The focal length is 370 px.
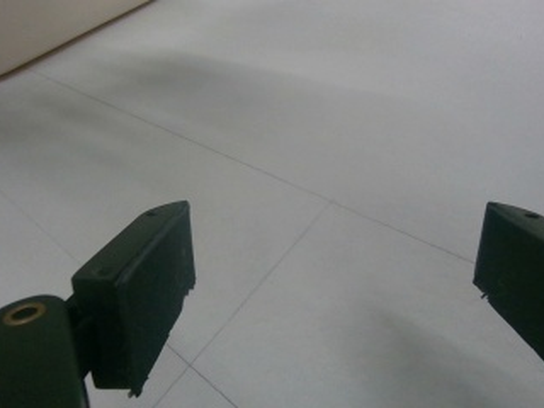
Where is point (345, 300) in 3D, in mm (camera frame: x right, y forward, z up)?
(29, 142, -37)

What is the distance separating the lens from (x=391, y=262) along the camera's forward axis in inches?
5.85

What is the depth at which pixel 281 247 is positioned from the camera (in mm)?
165

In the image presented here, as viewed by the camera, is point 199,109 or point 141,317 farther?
point 199,109

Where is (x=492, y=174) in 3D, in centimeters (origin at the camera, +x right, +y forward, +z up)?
(10.5, 16.8, 1.4)

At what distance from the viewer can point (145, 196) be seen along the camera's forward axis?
207 mm

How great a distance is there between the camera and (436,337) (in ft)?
0.412

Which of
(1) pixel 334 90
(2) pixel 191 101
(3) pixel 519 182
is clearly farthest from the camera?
(2) pixel 191 101

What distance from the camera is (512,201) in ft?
0.512

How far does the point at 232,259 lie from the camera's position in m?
0.167

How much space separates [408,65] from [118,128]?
20.3 centimetres

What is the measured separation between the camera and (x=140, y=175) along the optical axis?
0.721ft

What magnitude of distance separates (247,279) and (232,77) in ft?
0.575

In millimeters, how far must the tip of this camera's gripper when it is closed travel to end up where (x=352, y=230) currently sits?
56

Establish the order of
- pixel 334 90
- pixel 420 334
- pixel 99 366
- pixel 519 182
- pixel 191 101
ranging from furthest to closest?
1. pixel 191 101
2. pixel 334 90
3. pixel 519 182
4. pixel 420 334
5. pixel 99 366

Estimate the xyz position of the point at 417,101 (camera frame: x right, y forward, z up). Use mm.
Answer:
(88, 216, 62)

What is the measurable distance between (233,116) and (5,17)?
0.232 meters

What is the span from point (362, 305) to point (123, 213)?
0.133 meters

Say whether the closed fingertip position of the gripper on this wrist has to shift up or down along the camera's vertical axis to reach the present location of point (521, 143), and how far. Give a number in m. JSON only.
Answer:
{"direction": "up", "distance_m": 0.037}

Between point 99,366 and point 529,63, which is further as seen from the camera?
point 529,63

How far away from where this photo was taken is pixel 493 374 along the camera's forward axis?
0.373 feet

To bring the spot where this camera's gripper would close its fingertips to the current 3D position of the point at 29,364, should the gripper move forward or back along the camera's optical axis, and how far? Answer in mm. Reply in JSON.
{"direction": "back", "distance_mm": 57}

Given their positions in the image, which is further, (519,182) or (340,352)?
(519,182)

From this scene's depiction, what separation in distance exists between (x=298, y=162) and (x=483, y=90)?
121mm

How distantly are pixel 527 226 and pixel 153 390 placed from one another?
12.9cm

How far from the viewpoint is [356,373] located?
12.3 cm

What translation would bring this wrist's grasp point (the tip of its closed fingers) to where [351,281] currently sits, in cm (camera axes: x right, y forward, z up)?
(1.4, 3.5, -2.5)
